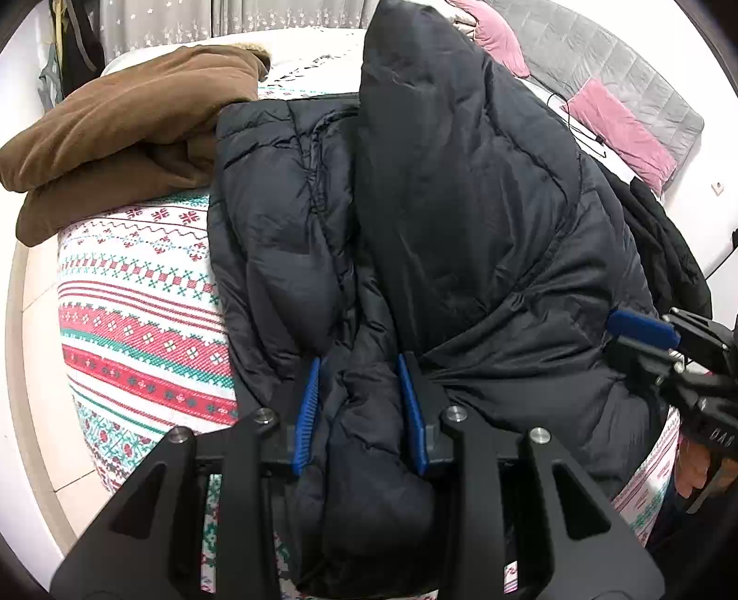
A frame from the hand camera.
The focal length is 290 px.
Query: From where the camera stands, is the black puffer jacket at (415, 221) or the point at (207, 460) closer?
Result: point at (207, 460)
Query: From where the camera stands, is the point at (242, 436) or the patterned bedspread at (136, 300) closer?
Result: point at (242, 436)
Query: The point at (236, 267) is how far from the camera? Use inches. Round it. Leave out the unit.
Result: 6
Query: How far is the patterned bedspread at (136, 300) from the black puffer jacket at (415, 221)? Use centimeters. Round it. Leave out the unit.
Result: 17
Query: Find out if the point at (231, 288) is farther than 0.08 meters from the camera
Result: Yes
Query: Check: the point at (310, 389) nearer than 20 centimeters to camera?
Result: Yes
